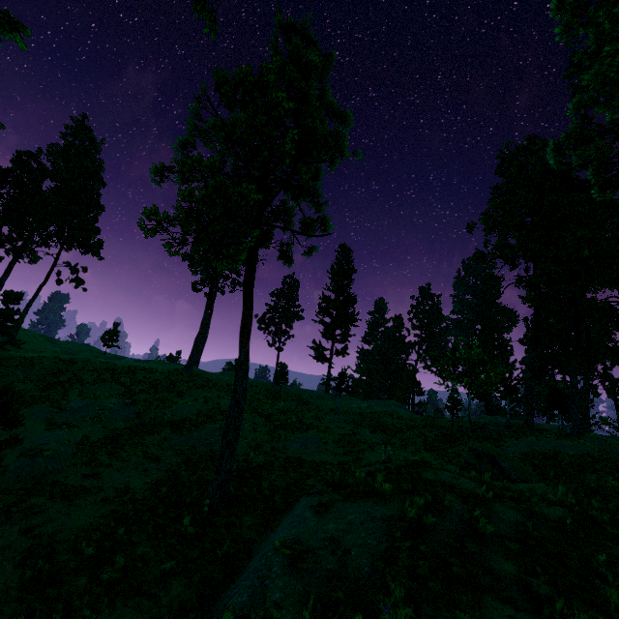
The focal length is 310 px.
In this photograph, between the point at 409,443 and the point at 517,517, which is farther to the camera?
the point at 409,443

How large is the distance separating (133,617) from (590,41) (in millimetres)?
26044

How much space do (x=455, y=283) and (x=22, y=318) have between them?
254 feet

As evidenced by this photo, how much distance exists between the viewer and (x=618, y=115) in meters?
12.5

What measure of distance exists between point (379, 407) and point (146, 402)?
2712cm

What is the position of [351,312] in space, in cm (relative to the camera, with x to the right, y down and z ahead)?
(649, 52, 4772)

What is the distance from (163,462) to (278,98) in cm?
1761

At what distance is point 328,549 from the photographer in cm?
674

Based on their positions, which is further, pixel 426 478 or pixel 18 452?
pixel 18 452

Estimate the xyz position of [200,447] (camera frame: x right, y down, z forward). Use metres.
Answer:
(-6.42, 8.13, 18.25)

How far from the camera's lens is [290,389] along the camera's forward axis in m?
40.8

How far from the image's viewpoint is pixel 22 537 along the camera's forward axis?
8633 mm

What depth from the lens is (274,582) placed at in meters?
6.16

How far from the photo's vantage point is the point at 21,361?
26.5 m

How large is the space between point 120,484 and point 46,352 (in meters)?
31.0

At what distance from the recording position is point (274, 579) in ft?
20.4

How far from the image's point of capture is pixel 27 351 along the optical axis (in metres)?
33.6

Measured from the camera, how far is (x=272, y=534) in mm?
9086

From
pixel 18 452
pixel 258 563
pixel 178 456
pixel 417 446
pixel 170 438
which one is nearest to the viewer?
pixel 258 563

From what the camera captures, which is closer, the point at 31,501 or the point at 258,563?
the point at 258,563

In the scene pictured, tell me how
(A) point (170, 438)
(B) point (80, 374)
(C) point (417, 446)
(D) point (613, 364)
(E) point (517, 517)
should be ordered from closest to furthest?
(E) point (517, 517)
(A) point (170, 438)
(C) point (417, 446)
(B) point (80, 374)
(D) point (613, 364)

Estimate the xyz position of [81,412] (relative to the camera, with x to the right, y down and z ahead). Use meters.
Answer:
(-13.88, 6.28, 18.86)

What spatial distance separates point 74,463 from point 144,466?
2.86 meters
